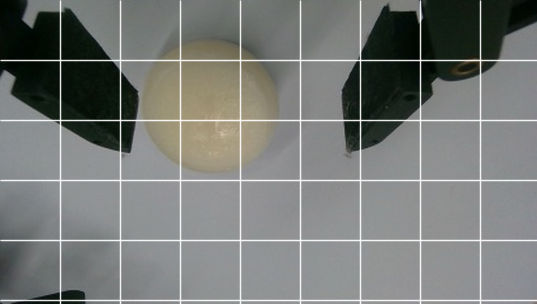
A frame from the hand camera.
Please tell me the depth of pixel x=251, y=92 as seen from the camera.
12.6 centimeters

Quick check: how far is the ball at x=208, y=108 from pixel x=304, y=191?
9.9 centimeters

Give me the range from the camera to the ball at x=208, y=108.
12.7 centimeters

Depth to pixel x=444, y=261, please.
23.8 centimeters

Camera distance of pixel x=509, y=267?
24.5 centimeters

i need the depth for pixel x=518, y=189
20.2 centimeters

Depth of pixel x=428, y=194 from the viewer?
20.0 centimeters

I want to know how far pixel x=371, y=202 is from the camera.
20.2 centimeters

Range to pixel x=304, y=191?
19.5 centimeters

